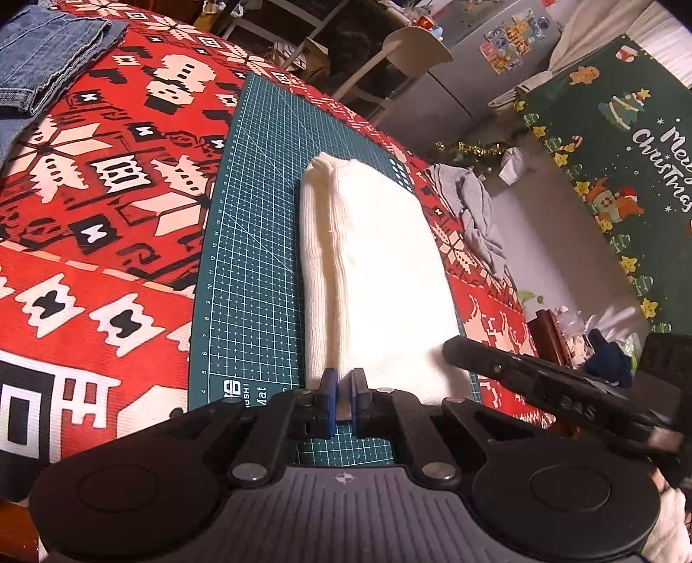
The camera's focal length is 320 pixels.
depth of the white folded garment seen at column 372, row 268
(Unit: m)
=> 0.208
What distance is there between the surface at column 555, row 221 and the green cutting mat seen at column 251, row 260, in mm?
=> 1432
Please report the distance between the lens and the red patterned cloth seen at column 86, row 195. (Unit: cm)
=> 13.3
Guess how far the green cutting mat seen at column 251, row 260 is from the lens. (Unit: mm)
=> 198
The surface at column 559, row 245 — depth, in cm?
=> 115.2
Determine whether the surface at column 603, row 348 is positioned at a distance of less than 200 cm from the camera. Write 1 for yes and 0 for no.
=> 1
